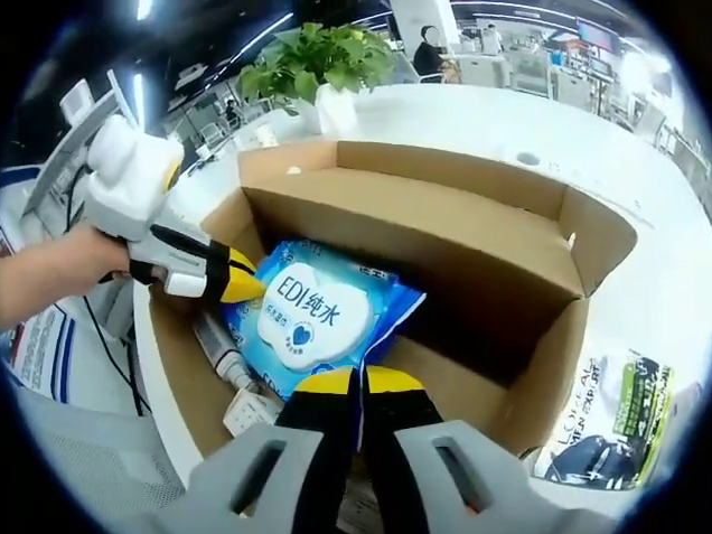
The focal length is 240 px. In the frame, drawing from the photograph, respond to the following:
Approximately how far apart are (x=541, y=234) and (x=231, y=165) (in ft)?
2.71

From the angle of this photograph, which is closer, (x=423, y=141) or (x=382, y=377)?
(x=382, y=377)

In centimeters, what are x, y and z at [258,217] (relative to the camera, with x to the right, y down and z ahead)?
(-11.0, -5.5, 24.5)

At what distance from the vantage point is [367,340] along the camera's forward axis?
0.429 ft

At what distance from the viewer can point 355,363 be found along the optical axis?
0.12 meters

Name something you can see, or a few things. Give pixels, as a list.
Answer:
- potted plant (317, 61)

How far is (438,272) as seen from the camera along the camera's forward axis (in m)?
0.12

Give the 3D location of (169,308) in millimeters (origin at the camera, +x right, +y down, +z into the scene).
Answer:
(-194, 44, 187)

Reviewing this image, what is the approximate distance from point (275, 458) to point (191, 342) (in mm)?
186

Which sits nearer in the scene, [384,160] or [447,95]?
[384,160]

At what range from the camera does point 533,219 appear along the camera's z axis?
0.504 feet

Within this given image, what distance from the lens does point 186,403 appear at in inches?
3.77

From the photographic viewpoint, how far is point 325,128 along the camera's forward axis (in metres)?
0.51

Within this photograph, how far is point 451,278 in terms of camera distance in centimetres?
11.7

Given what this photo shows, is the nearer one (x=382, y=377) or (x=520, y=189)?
(x=382, y=377)

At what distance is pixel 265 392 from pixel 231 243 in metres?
0.16

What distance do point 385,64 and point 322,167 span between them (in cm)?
33.8

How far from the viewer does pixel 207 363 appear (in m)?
0.17
